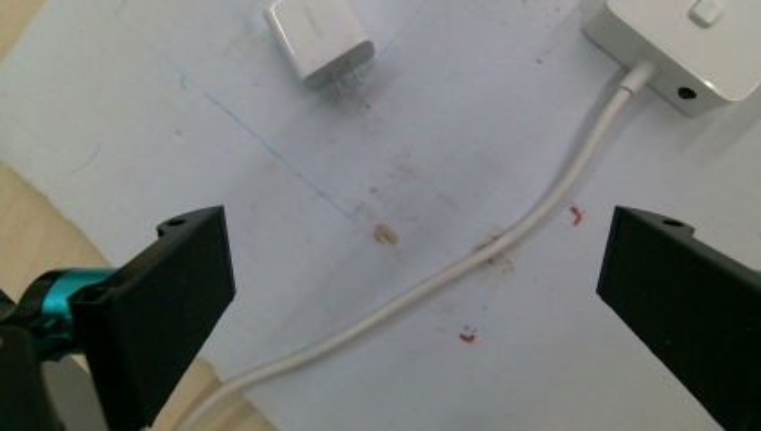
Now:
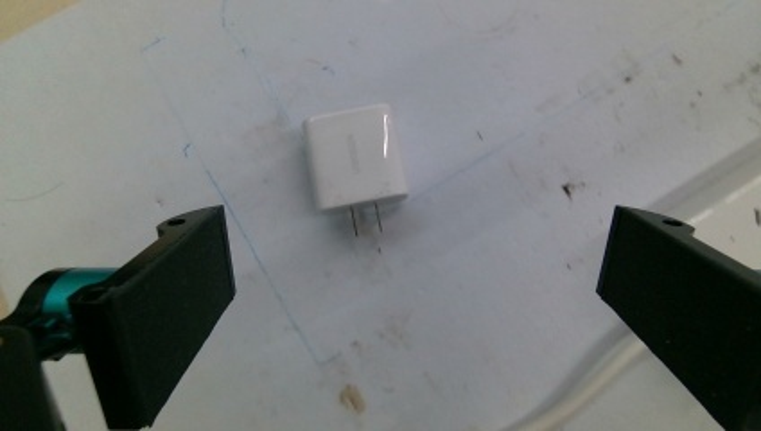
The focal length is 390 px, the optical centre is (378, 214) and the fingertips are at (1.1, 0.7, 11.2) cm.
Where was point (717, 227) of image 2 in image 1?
out of view
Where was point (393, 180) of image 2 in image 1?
[354, 31]
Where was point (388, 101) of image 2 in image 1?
out of view
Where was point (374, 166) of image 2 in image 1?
[333, 25]
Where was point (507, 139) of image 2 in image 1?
out of view
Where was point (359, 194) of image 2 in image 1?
[329, 54]
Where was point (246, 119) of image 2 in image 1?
[221, 38]
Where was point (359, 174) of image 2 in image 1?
[323, 37]
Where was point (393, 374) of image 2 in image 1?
[413, 204]
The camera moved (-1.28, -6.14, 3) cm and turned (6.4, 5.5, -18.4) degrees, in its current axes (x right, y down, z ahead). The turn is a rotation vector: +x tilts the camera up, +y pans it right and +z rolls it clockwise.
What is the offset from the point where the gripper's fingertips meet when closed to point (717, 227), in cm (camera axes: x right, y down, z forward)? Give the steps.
Same point in image 1: out of view, so can't triangulate
Estimated depth ~ 18.6 cm
Right of the camera = (x - centre x) * depth / focal length = (717 - 378) * 18.6 / 390 = 16.2 cm
Down from the camera = (y - centre y) * depth / focal length = (227 - 214) * 18.6 / 390 = 0.6 cm
From the fingertips = (right, down, depth) - fingertips = (16.2, 0.6, 18.6) - (1.1, 0.7, 11.2) = (15.1, -0.1, 7.4) cm
If I closed now, would that point be between the fingertips? no
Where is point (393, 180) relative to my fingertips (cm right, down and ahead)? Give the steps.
Same point in image 1: (354, 31)
Lens distortion: small
With the camera's turn undone = (354, 31) rotated by (-6.4, -5.5, 18.4) degrees = (369, 76)
Disparity in y = 76 - 180 = -104 px
Pixels from centre = 76 - 214 = -138 px
Depth = (focal length * move down - pixels from centre * move ahead) / disparity = (390 * (-6.14) - (-138) * 3) / (-104) = (-2394.6 - (-414)) / (-104) = -1980.6 / (-104) = 19.0 cm
Right of the camera = (x - centre x) * depth / focal length = (393 - 378) * 19.0 / 390 = 0.7 cm
Down from the camera = (y - centre y) * depth / focal length = (180 - 214) * 19.0 / 390 = -1.7 cm
From the fingertips = (right, down, depth) - fingertips = (0.7, -1.7, 19.0) - (1.1, 0.7, 11.2) = (-0.4, -2.4, 7.8) cm
If I closed now, would that point be between the fingertips? no
